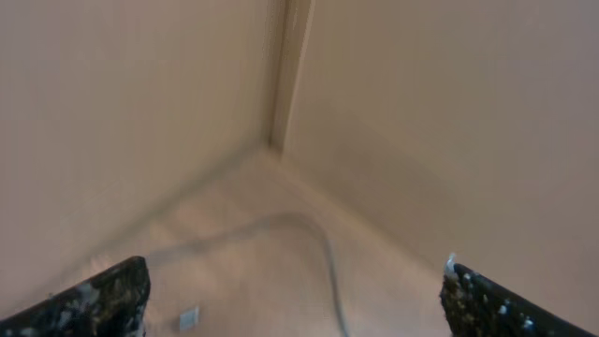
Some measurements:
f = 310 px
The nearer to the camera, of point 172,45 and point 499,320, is point 499,320.
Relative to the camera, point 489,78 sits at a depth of 35 centimetres.
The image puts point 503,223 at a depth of 43 centimetres.
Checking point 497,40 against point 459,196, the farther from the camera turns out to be point 459,196.
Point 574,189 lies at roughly 35 centimetres from the camera.
